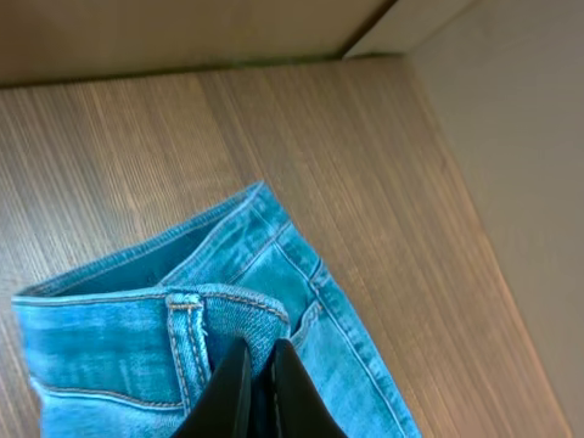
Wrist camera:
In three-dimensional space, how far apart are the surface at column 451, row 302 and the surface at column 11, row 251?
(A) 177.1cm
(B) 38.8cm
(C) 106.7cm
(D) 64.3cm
(B)

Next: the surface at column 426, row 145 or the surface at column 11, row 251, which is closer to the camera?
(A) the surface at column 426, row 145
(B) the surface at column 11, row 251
(B)

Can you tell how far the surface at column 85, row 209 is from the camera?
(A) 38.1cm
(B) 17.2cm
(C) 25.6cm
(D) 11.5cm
(C)

